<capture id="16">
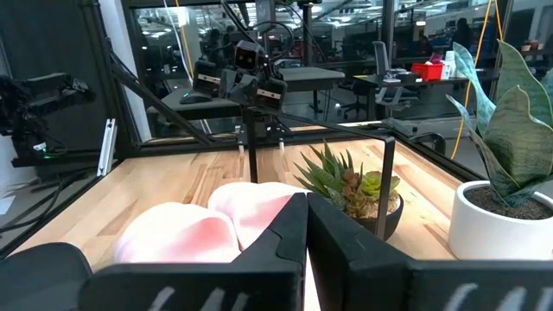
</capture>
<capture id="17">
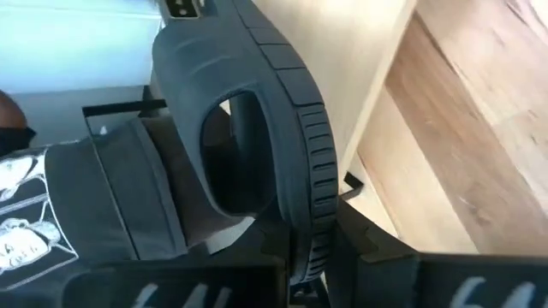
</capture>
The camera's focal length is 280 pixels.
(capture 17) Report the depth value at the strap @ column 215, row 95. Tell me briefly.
About 3.4 inches from the camera.
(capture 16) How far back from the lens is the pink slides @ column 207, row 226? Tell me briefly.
10.1 inches, roughly.
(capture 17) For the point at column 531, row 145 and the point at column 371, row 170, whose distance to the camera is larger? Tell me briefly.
That would be the point at column 371, row 170.
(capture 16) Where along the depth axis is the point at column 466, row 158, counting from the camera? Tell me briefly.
Somewhere near 23.0 inches.
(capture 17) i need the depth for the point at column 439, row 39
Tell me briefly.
About 6.8 inches.
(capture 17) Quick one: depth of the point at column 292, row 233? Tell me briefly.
The camera is 3.2 inches from the point at column 292, row 233.
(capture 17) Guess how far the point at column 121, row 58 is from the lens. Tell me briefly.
The camera is 135.9 inches from the point at column 121, row 58.
